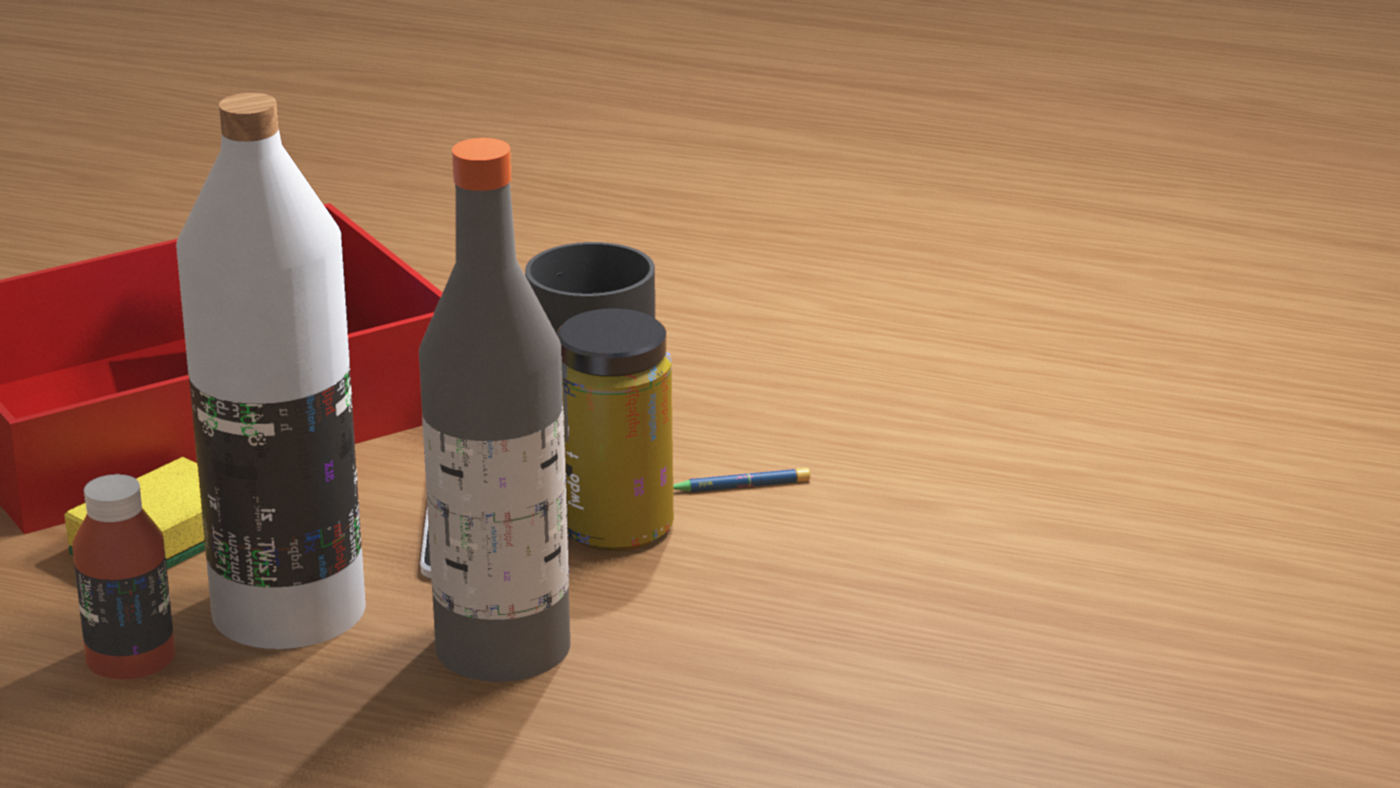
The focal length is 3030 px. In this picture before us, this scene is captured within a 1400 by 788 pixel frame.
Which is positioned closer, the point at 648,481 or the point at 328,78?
the point at 648,481

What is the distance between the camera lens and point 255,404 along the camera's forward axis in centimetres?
163.4

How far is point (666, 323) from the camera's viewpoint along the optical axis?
207.7 centimetres

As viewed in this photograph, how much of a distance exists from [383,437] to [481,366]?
35.8 centimetres

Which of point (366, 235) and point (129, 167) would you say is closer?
point (366, 235)

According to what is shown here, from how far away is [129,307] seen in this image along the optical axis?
2.024m

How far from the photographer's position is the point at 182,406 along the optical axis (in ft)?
6.055

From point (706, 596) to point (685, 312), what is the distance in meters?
0.383

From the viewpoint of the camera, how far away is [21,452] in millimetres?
1800

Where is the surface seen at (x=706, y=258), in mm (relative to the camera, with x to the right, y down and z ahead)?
(5, -97, 2173)

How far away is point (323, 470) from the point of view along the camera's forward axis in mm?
1666

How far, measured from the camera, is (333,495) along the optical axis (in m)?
1.678

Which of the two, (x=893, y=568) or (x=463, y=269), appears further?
(x=893, y=568)

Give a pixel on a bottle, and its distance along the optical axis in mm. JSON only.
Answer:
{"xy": [122, 583], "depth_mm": 1649}

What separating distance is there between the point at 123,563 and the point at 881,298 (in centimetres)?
66.0

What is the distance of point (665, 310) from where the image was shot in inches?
82.52

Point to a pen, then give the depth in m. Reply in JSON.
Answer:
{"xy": [744, 480], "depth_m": 1.863}

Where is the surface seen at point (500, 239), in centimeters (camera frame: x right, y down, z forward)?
(-10.4, -8.1, 157.8)

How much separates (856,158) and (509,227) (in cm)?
79.3
